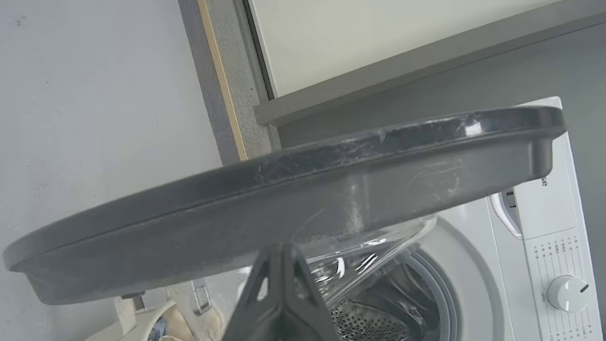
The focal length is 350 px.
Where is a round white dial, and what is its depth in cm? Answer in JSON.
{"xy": [569, 291], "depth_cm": 48.7}
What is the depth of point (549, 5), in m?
1.100
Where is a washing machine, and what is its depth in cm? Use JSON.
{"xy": [457, 286], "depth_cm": 55.9}
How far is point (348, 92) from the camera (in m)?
1.320
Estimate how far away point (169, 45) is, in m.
1.211
